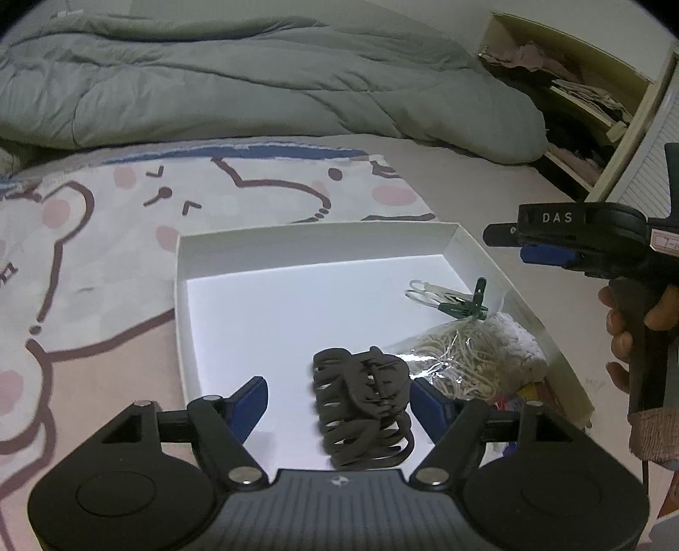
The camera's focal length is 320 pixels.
[request] From the camera's point of view, is the grey duvet seen at (212,84) more than 87 cm away? Yes or no?
[reply] No
[request] The cartoon-print blanket seen at (85,254) from the grey duvet seen at (212,84), distance? Tell me briefly.
[reply] ~42.0 cm
[request] Give me the range from the camera to the cartoon-print blanket seen at (85,254). Tell me briefly.
[reply] 25.0 cm, roughly.
[request] When you look at this photo, can you tell me which of the two, the surface at (109,310) or the surface at (519,481), is positioned farther away from the camera that took it? Answer in a sentence.
[reply] I'd go with the surface at (109,310).
[request] In this picture, how far from the camera is the surface at (277,364)? Tell me briefly.
[reply] Roughly 23.9 cm.
[request] Please report how much more distance separates the camera from the surface at (492,132) than from the surface at (559,285). Tell me briefly.
[reply] Approximately 29.8 cm.
[request] Camera distance of the surface at (361,319)? Tell me briefly.
[reply] 28.8 cm from the camera.
[request] Camera distance of the surface at (295,113)? Tell me briefly.
[reply] 54.2 cm from the camera.
